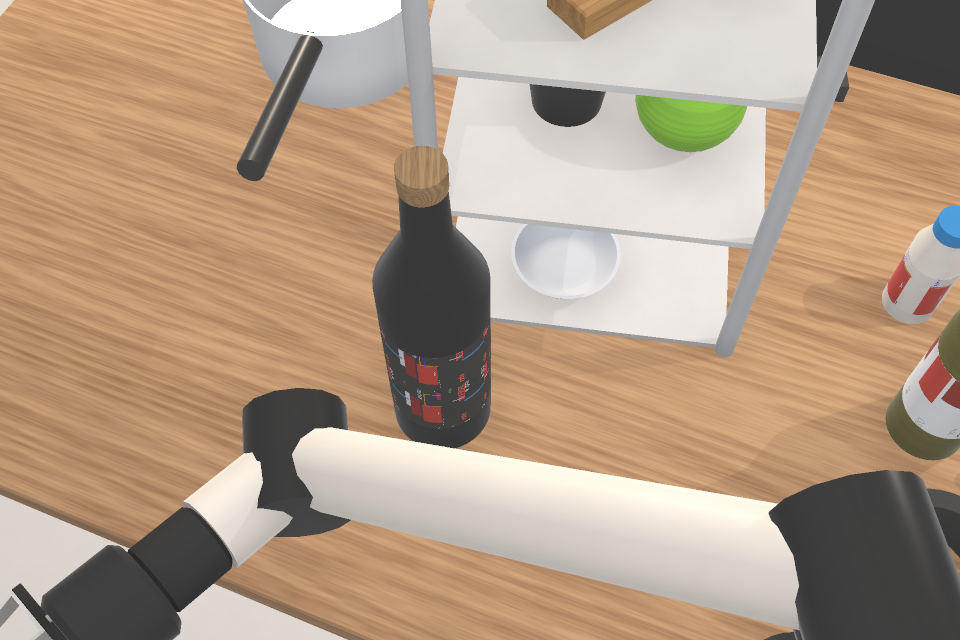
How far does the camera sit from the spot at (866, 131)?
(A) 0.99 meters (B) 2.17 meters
(A) 0.99 meters
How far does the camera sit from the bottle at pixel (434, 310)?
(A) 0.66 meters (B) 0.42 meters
(A) 0.66 meters
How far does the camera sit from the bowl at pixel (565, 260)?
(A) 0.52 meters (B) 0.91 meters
(B) 0.91 meters
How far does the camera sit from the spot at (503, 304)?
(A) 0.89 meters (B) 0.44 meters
(A) 0.89 meters
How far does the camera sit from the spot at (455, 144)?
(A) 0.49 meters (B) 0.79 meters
(B) 0.79 meters
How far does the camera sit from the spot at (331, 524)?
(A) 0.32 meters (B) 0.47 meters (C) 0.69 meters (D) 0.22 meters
(C) 0.69 meters
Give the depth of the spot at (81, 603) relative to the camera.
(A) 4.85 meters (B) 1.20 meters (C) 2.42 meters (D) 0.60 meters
(D) 0.60 meters
